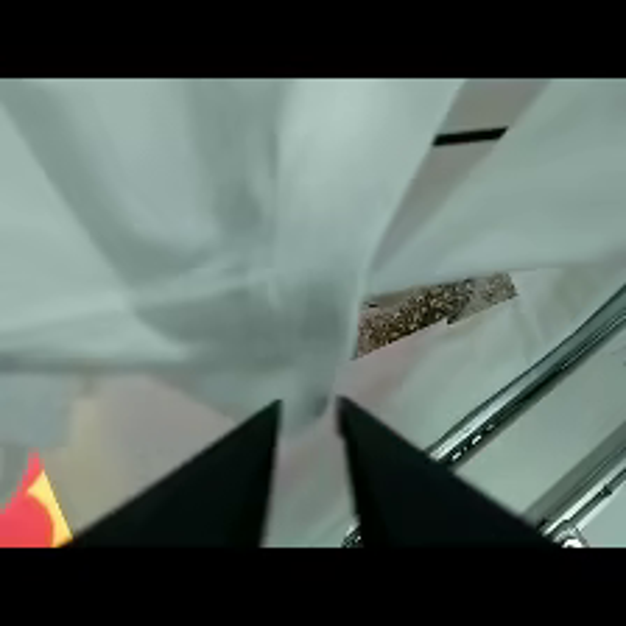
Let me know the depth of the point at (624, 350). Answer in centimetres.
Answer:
54.5
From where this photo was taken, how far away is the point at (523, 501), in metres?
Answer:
0.516
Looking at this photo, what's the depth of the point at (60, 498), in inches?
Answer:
17.3
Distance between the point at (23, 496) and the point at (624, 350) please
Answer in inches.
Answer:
18.4
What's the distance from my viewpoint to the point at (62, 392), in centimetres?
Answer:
44.3
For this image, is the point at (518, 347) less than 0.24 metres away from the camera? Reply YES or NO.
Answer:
NO
